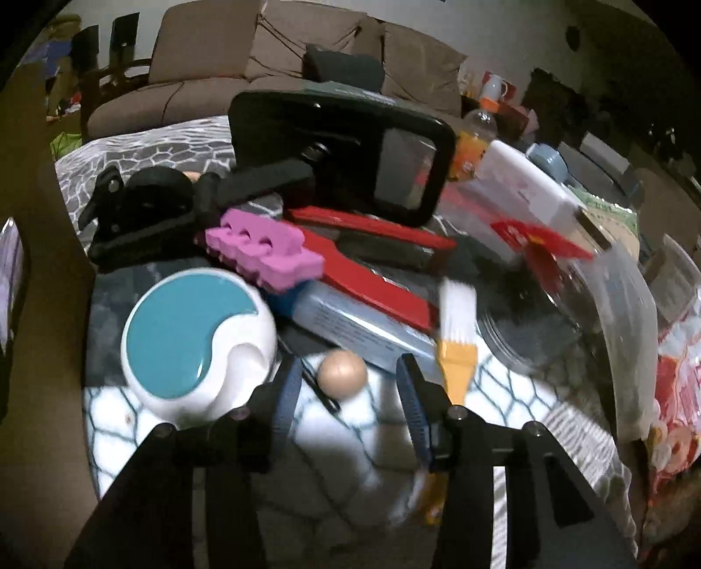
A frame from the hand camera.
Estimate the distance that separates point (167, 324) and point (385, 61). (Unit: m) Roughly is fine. 1.56
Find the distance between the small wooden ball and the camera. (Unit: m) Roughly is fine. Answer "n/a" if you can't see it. 0.12
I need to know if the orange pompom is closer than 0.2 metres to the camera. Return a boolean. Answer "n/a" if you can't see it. n/a
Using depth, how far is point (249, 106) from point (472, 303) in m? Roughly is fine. 0.22
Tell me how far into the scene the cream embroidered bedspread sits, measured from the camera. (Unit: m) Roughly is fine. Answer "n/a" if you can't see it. n/a
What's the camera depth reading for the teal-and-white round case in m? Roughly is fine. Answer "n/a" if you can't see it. 0.10
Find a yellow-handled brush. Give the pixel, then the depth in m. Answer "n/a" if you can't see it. (455, 337), 0.13 metres
